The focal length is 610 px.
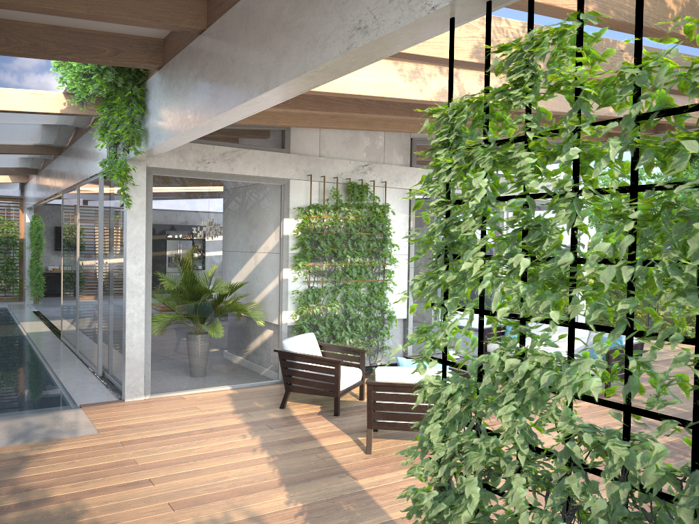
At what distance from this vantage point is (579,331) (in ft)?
27.6

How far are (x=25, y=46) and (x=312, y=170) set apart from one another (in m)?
3.76

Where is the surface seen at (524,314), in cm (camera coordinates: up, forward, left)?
(-18, 208, -60)

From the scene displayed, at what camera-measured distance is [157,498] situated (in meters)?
4.24

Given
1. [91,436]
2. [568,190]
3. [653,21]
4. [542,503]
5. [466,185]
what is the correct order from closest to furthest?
[568,190]
[466,185]
[653,21]
[542,503]
[91,436]

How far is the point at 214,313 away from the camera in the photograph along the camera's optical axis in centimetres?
739

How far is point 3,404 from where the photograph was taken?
6.90m

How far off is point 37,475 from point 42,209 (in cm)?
1744

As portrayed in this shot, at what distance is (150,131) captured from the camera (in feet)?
19.3

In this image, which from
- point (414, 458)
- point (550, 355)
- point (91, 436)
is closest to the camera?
point (550, 355)

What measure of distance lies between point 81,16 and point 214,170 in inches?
123

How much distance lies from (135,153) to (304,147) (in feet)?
8.34

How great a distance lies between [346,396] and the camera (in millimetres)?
7242

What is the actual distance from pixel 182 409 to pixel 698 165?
52.6ft

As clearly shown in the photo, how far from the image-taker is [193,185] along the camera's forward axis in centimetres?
720

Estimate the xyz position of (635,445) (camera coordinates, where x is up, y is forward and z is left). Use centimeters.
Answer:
(-54, 180, -85)

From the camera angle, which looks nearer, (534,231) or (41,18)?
(534,231)

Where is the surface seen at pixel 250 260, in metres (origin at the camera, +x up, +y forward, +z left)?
(0.01, 7.62, 1.25)

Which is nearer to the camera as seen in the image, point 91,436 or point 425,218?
point 425,218

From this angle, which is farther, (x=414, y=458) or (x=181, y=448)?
(x=181, y=448)

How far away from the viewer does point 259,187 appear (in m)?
7.65

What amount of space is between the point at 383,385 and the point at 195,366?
3015mm

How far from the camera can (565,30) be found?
1.97m
